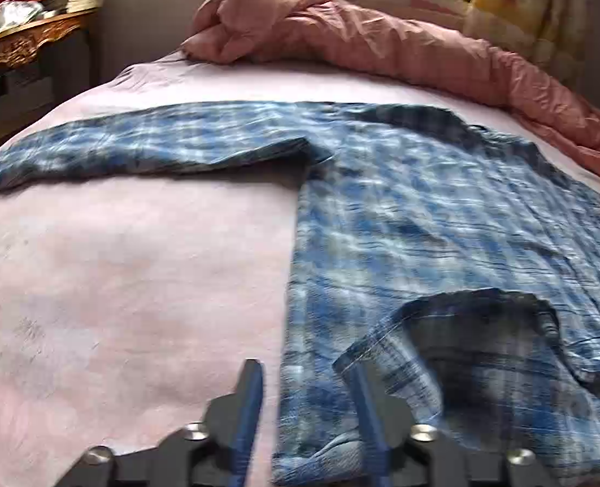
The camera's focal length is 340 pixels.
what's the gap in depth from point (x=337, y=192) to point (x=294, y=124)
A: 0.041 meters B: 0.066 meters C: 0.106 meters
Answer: C
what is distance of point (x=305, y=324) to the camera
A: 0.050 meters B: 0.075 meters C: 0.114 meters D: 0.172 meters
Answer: D
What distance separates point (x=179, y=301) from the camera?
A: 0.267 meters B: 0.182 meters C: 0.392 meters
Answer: B
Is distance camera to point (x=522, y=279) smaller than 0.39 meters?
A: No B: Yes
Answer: B
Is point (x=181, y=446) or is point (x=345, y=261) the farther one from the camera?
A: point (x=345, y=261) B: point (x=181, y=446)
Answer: A
